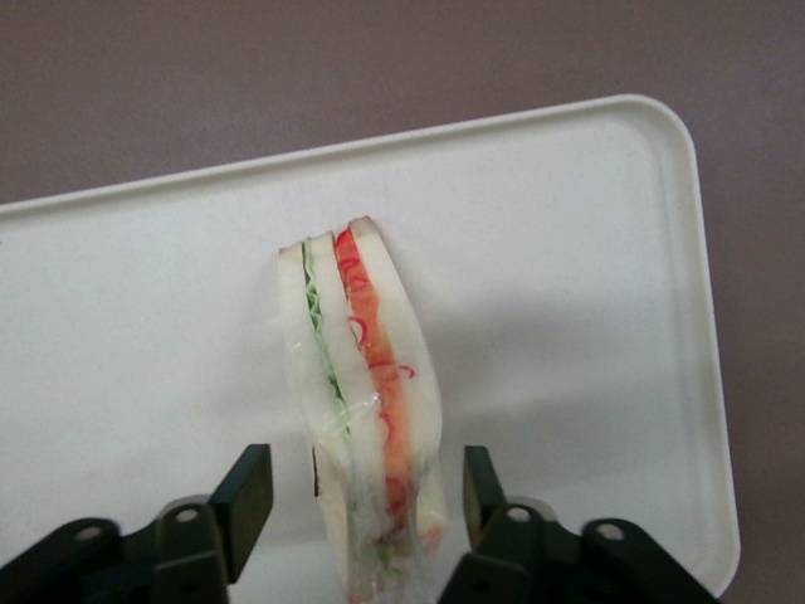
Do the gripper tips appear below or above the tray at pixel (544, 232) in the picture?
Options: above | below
below

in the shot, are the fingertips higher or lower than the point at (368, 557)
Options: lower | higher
higher

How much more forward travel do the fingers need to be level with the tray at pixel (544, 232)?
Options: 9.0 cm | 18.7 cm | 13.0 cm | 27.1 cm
9.0 cm

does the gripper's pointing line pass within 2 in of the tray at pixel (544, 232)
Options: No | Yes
No

